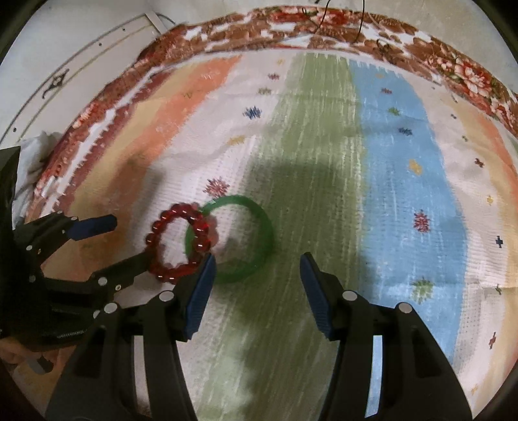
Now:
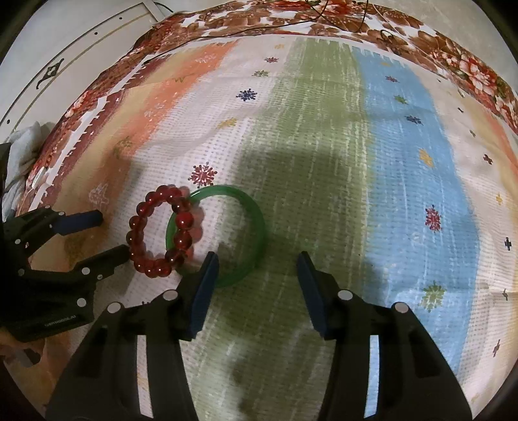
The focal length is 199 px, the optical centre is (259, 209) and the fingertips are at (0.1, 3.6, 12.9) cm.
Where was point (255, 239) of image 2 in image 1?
[263, 241]
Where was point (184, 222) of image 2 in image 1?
[200, 230]
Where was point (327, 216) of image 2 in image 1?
[326, 221]
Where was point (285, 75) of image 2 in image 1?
[286, 92]
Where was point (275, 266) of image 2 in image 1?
[281, 264]
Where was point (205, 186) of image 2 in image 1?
[219, 197]
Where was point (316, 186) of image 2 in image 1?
[316, 196]
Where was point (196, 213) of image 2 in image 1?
[211, 221]
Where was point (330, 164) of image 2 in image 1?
[328, 176]
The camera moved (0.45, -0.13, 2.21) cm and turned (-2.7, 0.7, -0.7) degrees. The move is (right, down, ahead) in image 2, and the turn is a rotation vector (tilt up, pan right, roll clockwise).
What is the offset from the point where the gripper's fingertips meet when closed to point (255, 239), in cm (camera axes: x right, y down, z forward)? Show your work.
In image 1: (263, 241)
Lens distortion: small
With the camera's turn undone = (263, 241) rotated by (2.7, -0.7, 0.7) degrees = (260, 231)
Parallax in y = 231 − 239 = -8 px, too small to triangulate
Estimated depth ≈ 12.9 cm
Right of the camera = (x − centre x) × depth / focal length = (255 − 259) × 12.9 / 199 = -0.3 cm
Down from the camera = (y − centre y) × depth / focal length = (239 − 209) × 12.9 / 199 = 1.9 cm
From the fingertips = (right, down, depth) − fingertips = (-0.3, 1.9, 12.9) − (0.1, 3.6, 12.9) = (-0.4, -1.7, 0.0) cm
Between the fingers? maybe
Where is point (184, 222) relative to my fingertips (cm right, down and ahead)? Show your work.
In image 1: (200, 230)
Lens distortion: too large to triangulate
Estimated depth ≈ 12.6 cm
Right of the camera ≈ -5.0 cm
Down from the camera ≈ 0.9 cm
From the fingertips = (right, down, depth) − fingertips = (-5.0, 0.9, 12.6) − (0.1, 3.6, 12.9) = (-5.1, -2.7, -0.3) cm
Between the fingers? no
